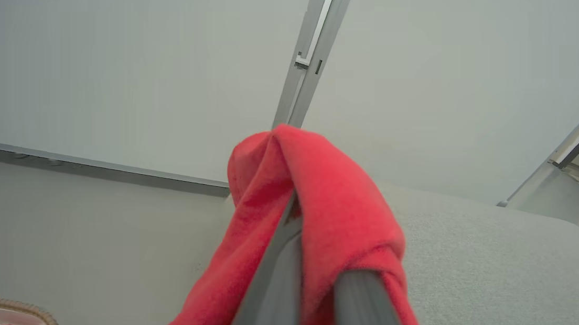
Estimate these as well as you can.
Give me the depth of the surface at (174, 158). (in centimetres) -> roughly 73.0 centimetres
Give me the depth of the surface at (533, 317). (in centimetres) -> roughly 31.4 centimetres
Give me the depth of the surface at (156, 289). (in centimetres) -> roughly 56.1 centimetres
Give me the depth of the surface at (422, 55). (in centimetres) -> roughly 62.5 centimetres
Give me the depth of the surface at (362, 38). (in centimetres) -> roughly 59.6 centimetres
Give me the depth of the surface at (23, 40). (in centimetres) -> roughly 53.3 centimetres
